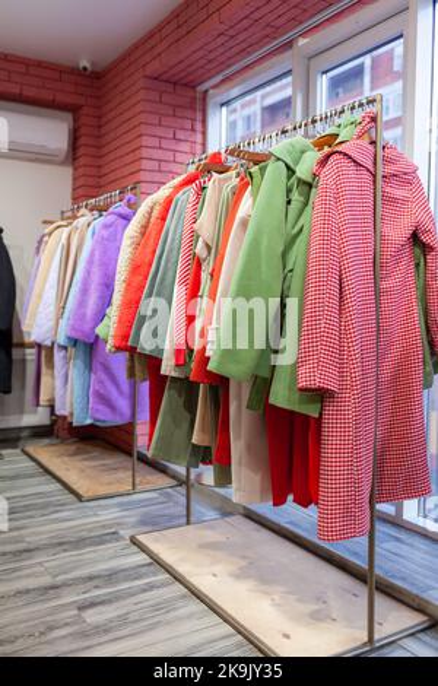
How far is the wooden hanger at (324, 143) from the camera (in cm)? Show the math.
Edges: (313, 146), (337, 135)
Actual size ≈ 8.7 cm
Size in pixels = √((337 - 313)² + (146 - 135)²) = 26 px
Focal length ≈ 630 px
Distance from the camera = focal length · actual size / size in pixels = 630 · 8.7 / 26 = 210.8 cm
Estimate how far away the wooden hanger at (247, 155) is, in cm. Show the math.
Edges: (225, 151), (269, 159)
Actual size ≈ 16.4 cm
Size in pixels = √((269 - 225)² + (159 - 151)²) = 45 px
Distance from the camera = focal length · actual size / size in pixels = 630 · 16.4 / 45 = 229.6 cm
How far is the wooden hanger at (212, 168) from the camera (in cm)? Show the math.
Edges: (197, 167), (231, 168)
Actual size ≈ 13.3 cm
Size in pixels = √((231 - 197)² + (168 - 167)²) = 34 px
Distance from the camera = focal length · actual size / size in pixels = 630 · 13.3 / 34 = 246.4 cm
